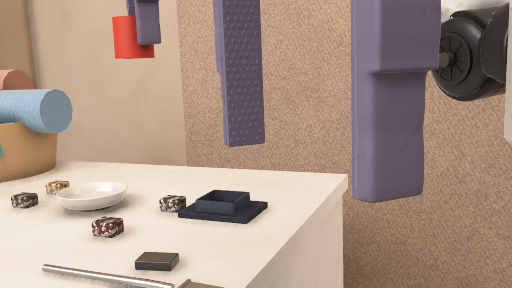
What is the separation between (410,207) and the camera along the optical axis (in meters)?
1.351

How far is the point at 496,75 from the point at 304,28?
0.976 meters

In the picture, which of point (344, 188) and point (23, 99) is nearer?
point (344, 188)

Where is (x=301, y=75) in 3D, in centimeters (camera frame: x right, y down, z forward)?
(13.2, -19.9, 140.5)

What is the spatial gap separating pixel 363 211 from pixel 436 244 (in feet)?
0.705

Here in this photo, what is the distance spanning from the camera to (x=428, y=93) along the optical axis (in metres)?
1.283

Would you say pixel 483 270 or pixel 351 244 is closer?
pixel 483 270

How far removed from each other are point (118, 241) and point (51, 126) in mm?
516

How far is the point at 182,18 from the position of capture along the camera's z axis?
1519mm

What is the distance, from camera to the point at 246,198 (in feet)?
2.595

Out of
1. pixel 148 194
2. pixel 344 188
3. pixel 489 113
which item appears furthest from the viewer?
pixel 489 113

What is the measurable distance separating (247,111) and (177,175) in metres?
0.807

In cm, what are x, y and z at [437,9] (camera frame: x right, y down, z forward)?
(5.8, -4.3, 15.6)

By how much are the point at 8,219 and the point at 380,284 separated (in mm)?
1033

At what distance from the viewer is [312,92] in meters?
1.402

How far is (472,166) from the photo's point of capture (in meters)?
1.272

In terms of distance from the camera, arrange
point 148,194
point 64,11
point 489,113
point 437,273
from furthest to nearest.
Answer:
point 64,11, point 437,273, point 489,113, point 148,194

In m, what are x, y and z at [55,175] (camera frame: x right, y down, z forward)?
(-0.467, 0.073, 1.127)

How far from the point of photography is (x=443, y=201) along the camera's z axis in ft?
4.314

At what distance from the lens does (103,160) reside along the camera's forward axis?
2011 millimetres

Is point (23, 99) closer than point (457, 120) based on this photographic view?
Yes

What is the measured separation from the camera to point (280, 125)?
145.6 cm

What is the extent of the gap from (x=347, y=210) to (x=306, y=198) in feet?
1.979
